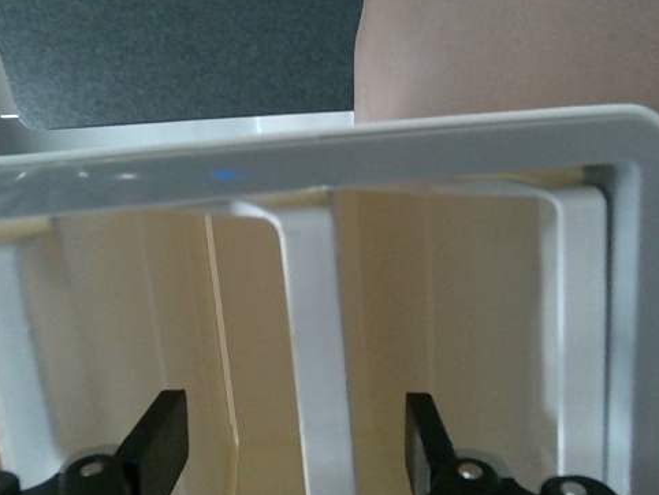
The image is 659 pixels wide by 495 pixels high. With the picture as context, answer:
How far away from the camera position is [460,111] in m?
0.27

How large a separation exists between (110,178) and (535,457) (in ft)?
0.49

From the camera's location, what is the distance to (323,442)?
0.13 metres

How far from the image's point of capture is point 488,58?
22.9cm

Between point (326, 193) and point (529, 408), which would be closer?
point (326, 193)

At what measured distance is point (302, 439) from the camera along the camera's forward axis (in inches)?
4.98

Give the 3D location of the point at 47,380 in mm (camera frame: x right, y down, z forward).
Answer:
(-63, 30, 118)

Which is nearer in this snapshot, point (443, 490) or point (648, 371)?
point (443, 490)

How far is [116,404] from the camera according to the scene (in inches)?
6.29

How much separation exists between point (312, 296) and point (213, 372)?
0.32 metres

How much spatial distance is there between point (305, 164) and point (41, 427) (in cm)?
8.3

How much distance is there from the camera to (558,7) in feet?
0.57

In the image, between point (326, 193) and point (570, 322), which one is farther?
point (570, 322)

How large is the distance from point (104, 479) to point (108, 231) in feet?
0.27

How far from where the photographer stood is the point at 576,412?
13.8cm

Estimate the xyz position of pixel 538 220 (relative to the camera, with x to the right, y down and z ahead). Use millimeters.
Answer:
(55, -7, 141)

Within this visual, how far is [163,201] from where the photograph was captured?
0.332ft

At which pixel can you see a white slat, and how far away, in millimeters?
(312, 350), 121 millimeters
